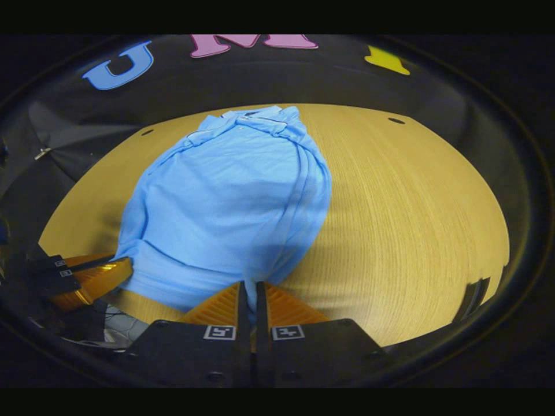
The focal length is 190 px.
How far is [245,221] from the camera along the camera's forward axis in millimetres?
202

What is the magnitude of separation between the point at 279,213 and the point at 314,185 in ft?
0.226

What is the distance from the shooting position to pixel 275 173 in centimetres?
26.5

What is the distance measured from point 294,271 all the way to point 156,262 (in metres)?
0.148

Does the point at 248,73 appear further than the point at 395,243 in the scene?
Yes

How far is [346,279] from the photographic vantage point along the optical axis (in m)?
0.150

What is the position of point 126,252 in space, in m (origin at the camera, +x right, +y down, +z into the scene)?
(-0.185, 0.063, 0.166)

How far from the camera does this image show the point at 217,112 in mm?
613

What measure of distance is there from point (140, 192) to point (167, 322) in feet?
0.896

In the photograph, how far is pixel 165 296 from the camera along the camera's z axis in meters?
0.141

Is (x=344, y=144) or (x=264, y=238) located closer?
(x=264, y=238)

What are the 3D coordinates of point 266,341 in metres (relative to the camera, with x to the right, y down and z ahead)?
(-0.002, 0.069, 0.063)

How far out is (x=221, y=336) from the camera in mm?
61

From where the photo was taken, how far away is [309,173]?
255 millimetres

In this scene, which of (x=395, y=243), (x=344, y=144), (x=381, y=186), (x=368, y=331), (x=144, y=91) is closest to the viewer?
(x=368, y=331)

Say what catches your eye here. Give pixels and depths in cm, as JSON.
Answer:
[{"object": "table", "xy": [400, 219], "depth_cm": 19.1}, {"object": "shirt", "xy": [226, 201], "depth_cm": 22.8}]

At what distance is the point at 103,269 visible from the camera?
4.41 inches

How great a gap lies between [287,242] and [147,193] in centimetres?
23.8
